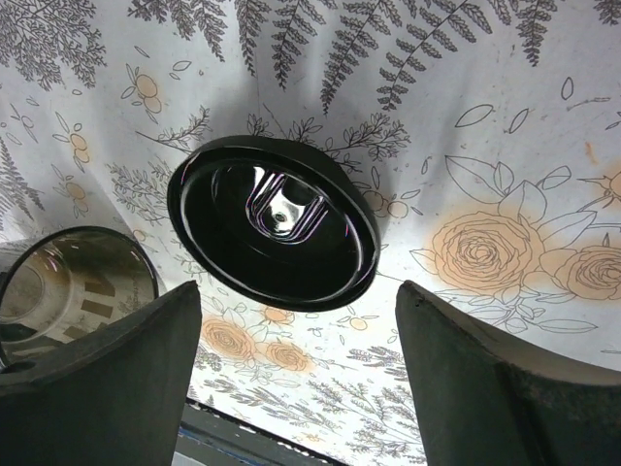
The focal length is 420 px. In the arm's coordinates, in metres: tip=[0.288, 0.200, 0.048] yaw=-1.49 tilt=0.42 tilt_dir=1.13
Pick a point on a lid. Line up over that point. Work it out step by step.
Lid: at (271, 216)
Going straight down, the gripper lands at: (327, 234)
Error right in the picture ≈ -0.026 m
Error up in the picture ≈ 0.002 m
Picture right, in the arm's axes = (cos(yaw), sin(yaw)) = (cos(-1.49), sin(-1.49)) = (0.081, -0.997)
Picture up, in the arm's axes = (-sin(yaw), cos(yaw)) = (0.997, 0.081)
Move = error right × picture right + error up × picture up = -0.026 × (0.081, -0.997) + 0.002 × (0.997, 0.081) = (0.000, 0.026) m
Target = tip + move = (0.288, 0.200) + (0.000, 0.026) = (0.288, 0.226) m
Length of the move = √(0.000² + 0.026²) = 0.026 m
Already lined up (within 0.02 m)? 0.026 ≥ 0.02, so no
